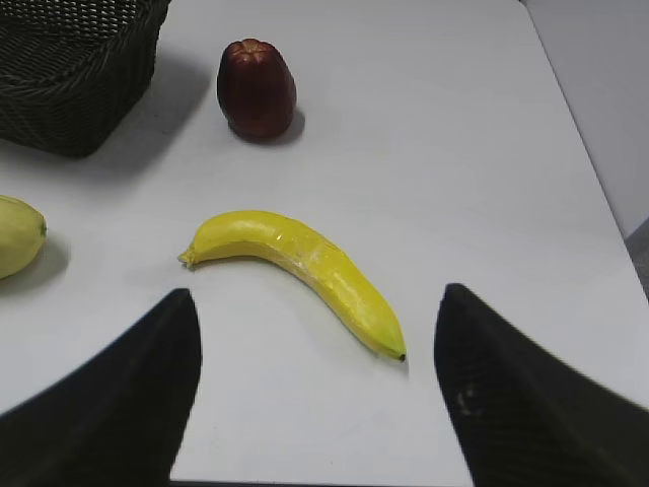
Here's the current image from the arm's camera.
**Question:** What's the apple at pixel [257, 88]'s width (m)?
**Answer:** about 0.069 m

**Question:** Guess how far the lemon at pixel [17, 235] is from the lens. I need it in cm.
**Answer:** about 33.7 cm

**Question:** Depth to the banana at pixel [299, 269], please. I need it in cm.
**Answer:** about 35.8 cm

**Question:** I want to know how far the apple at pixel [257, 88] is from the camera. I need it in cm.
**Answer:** about 41.6 cm

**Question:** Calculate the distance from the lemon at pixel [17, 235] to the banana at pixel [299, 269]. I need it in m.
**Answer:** about 0.191 m

